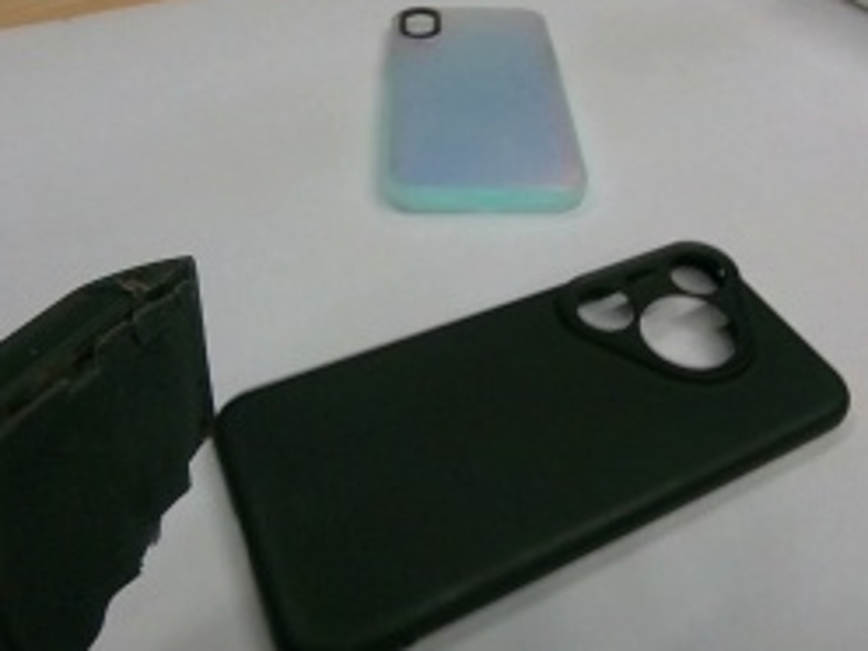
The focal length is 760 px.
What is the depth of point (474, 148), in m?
0.292
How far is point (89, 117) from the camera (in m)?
0.304
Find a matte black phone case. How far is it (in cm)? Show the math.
Pixel: (453, 460)
Edges: (251, 547), (813, 352)
Span in the image = √((813 − 251)² + (547 − 352)²) = 595 px
Physical span ≈ 16.1 cm
Distance from the camera = focal length × physical span ÷ span in the image = 760 × 16.1 ÷ 595 = 20.6 cm
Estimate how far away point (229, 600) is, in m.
0.173
